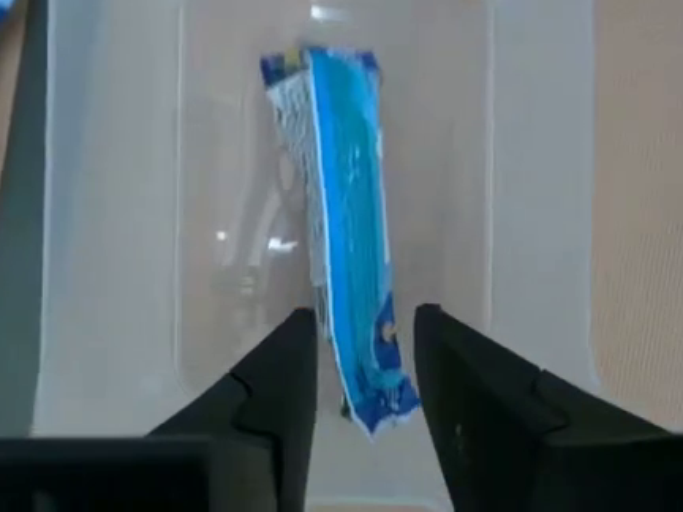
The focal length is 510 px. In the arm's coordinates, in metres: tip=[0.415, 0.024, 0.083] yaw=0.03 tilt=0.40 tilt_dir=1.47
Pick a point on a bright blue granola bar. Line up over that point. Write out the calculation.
Bright blue granola bar: pixel (343, 214)
Going straight down, the gripper lands at: (330, 294)
Error right in the picture ≈ 0.000 m
Error up in the picture ≈ 0.025 m
Picture right, in the arm's axes = (cos(yaw), sin(yaw)) = (cos(0.03), sin(0.03)) = (1.000, 0.030)
Picture up, in the arm's axes = (-sin(yaw), cos(yaw)) = (-0.030, 1.000)
Move = error right × picture right + error up × picture up = 0.000 × (1.000, 0.030) + 0.025 × (-0.030, 1.000) = (-0.001, 0.025) m
Goal = tip + move = (0.415, 0.024) + (-0.001, 0.025) = (0.414, 0.049) m
Distance to move = √((-0.001)² + 0.025²) = 0.025 m
Lined up to begin with (within 0.02 m)? 0.025 ≥ 0.02, so no
